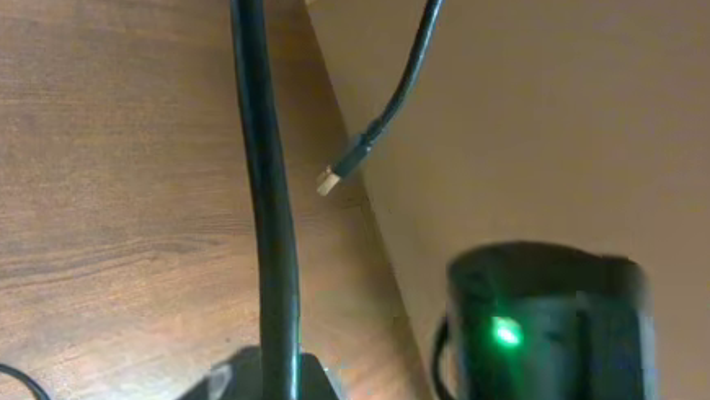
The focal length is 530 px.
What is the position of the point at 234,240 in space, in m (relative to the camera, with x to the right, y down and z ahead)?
(-0.156, 0.053, 0.670)

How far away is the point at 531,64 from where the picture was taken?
802 millimetres

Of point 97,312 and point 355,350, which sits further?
point 355,350

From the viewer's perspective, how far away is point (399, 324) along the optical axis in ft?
3.047

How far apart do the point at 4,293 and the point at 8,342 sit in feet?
0.138

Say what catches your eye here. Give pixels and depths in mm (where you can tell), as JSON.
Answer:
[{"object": "cable", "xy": [263, 144]}, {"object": "plug", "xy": [332, 180]}, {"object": "green light", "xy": [506, 332], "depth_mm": 195}]

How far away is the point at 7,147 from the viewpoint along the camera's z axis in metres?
0.464

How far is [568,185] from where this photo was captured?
2.590ft

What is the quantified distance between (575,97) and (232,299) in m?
0.542

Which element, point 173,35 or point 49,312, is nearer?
point 49,312

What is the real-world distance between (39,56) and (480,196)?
0.647 m

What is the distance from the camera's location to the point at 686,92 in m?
0.703

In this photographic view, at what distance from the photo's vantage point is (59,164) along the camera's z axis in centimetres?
50.3

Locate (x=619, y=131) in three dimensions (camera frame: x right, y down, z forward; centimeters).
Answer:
(34.8, -9.1, 74.8)

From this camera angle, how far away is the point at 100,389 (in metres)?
0.472

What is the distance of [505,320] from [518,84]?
2.244 feet

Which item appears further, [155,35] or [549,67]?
[549,67]

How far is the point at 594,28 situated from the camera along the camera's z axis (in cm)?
75.0
